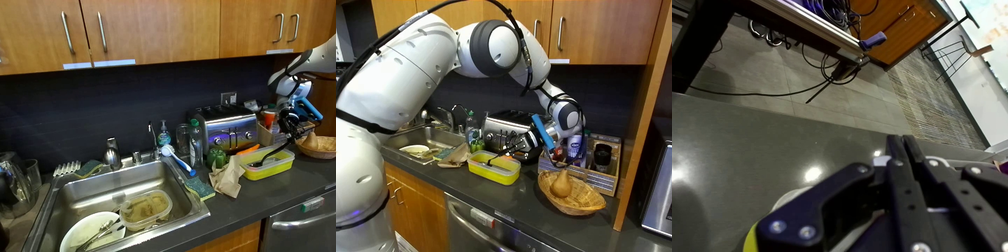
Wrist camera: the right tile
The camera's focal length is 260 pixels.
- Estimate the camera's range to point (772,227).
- The camera is 8.3 cm from point (772,227).
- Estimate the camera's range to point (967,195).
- The camera is 8.9 cm from point (967,195).
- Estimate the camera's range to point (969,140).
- The camera is 434.6 cm from point (969,140).
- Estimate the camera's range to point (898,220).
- The camera is 7.7 cm from point (898,220).
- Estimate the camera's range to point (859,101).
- The camera is 226.2 cm from point (859,101).
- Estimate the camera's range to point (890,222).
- The camera is 8.6 cm from point (890,222).
